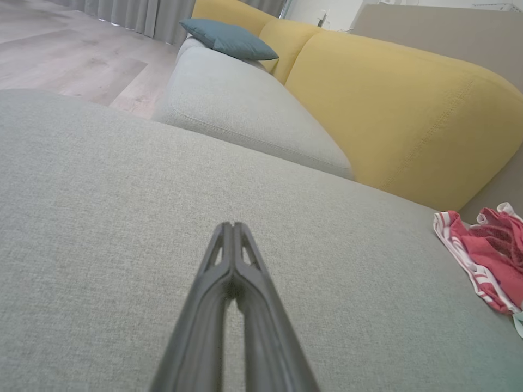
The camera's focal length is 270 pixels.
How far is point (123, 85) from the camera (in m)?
1.543
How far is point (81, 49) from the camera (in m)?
1.818
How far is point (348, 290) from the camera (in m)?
0.254
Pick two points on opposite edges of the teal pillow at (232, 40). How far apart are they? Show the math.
Actual span ~ 65.3 cm
Opposite edges: (180, 21), (278, 57)
Span in pixels = sqrt((278 - 180)**2 + (57 - 21)**2) = 104 px
